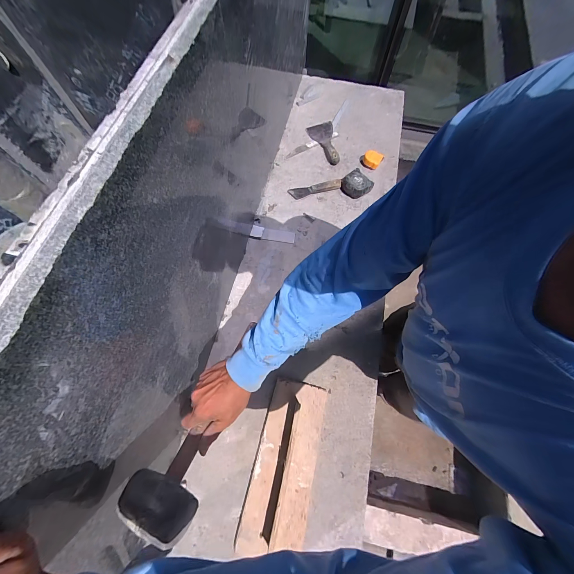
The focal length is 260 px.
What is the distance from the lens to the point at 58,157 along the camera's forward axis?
160.5cm

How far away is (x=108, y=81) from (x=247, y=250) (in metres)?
1.221

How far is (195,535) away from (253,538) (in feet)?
0.389

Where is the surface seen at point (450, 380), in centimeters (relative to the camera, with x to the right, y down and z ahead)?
(17.4, 9.9, 28.2)

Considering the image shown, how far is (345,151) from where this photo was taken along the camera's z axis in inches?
37.54

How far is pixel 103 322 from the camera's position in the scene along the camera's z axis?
0.275 m

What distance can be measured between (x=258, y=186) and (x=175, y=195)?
0.552 m

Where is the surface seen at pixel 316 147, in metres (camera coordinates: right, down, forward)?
(0.105, -0.500, 0.951)

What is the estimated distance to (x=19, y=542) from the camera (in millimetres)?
201

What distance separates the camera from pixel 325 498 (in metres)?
0.569

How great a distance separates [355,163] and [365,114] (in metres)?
0.265

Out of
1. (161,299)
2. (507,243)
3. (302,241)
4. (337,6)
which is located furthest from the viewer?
(337,6)

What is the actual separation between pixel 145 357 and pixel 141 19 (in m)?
1.296

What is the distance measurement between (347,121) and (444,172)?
93.7 cm

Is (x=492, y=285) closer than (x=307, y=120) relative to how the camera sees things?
Yes

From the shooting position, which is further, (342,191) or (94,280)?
(342,191)

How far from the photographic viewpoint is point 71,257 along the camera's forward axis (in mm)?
221

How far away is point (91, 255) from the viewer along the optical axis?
0.242 metres

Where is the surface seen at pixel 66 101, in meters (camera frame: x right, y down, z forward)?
(-1.183, -0.994, 1.419)

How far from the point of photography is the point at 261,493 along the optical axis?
54.6cm

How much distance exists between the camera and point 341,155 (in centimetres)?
94.0

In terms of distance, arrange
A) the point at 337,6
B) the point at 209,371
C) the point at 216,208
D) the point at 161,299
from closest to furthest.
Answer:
the point at 161,299 < the point at 209,371 < the point at 216,208 < the point at 337,6

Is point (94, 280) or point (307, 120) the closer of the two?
point (94, 280)
